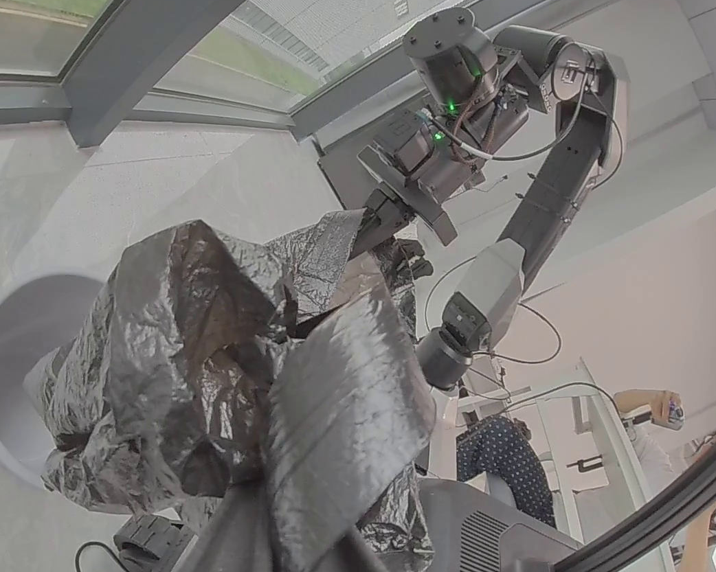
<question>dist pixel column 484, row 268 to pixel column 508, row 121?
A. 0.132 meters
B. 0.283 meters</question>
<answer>B</answer>
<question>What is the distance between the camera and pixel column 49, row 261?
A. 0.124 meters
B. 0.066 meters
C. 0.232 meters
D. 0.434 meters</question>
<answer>D</answer>
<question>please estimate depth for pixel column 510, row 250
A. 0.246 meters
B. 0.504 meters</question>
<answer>B</answer>
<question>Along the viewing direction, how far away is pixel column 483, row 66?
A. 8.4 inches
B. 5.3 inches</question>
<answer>A</answer>
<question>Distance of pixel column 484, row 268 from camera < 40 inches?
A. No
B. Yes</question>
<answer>B</answer>
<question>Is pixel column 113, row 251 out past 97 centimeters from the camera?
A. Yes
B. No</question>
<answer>B</answer>
